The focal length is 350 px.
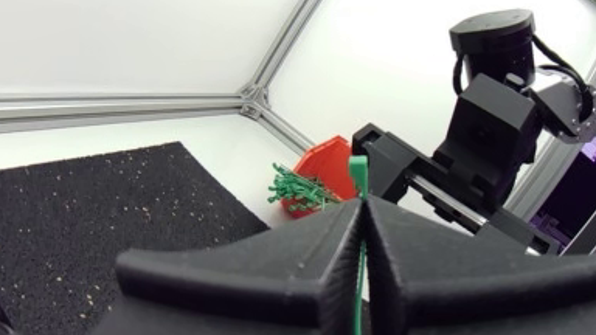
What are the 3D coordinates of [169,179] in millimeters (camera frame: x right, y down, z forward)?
(-197, 23, 517)

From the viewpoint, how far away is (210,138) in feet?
2.36

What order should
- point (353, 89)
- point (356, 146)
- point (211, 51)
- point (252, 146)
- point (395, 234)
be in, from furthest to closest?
point (353, 89) → point (252, 146) → point (211, 51) → point (356, 146) → point (395, 234)

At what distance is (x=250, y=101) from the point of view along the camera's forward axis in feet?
3.01

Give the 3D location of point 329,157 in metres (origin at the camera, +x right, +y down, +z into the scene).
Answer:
(0.071, -0.022, 0.783)

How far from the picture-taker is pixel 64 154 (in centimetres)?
42.4

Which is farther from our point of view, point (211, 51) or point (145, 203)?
point (211, 51)

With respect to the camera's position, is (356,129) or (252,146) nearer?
(252,146)

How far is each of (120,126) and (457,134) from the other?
1.820 ft

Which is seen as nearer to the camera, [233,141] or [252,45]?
[233,141]

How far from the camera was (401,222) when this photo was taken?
0.252 feet

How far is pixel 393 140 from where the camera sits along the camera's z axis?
242 millimetres

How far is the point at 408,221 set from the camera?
0.255ft

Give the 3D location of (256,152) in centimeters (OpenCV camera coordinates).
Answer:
(-9.2, -3.1, 78.5)

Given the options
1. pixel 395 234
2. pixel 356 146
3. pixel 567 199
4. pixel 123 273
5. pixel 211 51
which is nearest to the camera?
pixel 123 273

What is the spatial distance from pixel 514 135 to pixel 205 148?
0.59 meters

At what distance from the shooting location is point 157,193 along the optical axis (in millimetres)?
474

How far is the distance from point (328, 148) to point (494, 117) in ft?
1.80

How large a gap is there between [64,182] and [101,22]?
9.76 inches

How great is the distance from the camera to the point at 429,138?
806 millimetres

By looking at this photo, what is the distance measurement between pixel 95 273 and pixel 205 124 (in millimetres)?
491

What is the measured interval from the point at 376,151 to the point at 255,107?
0.72 m

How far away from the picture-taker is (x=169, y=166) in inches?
21.29
